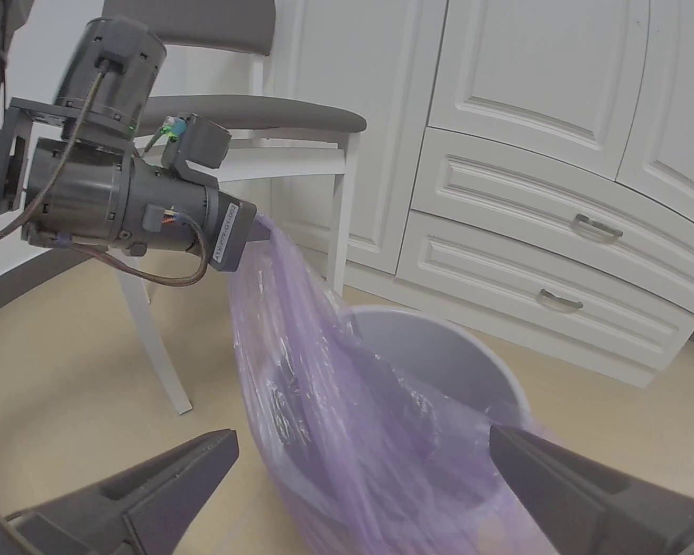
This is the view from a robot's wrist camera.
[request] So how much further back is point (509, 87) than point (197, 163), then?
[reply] 25.1 centimetres
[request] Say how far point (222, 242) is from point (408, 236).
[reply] 52.7 centimetres
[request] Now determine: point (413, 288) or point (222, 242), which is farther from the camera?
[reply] point (413, 288)
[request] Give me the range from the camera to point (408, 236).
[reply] 64.2 centimetres
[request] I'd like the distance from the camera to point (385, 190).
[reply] 62.1 centimetres
